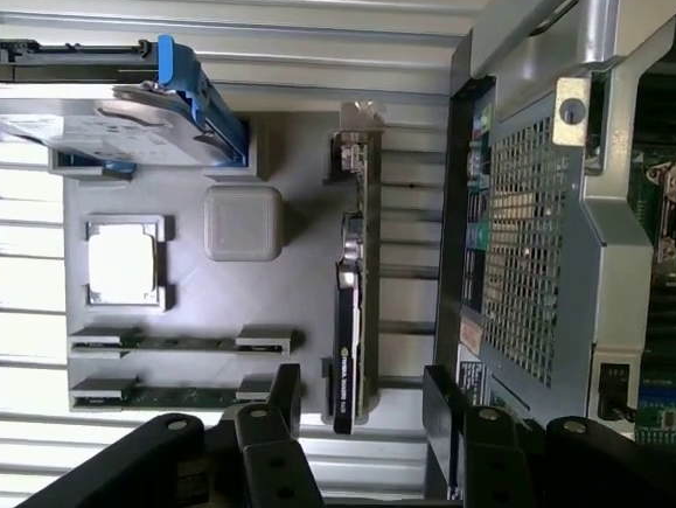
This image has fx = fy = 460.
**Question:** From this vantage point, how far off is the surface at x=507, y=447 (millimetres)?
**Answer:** Around 89mm.

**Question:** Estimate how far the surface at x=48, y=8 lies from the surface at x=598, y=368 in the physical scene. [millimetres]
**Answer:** Around 387mm.

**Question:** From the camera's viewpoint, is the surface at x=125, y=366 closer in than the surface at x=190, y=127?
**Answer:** No.

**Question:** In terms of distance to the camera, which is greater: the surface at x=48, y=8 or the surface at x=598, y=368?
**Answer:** The surface at x=48, y=8.

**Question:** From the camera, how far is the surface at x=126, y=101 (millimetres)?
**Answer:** Around 164mm.

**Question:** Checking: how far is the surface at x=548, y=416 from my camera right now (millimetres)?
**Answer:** Around 180mm.

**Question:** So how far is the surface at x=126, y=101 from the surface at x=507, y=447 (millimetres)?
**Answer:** Around 162mm.

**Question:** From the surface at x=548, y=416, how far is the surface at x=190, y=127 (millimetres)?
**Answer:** Around 191mm.

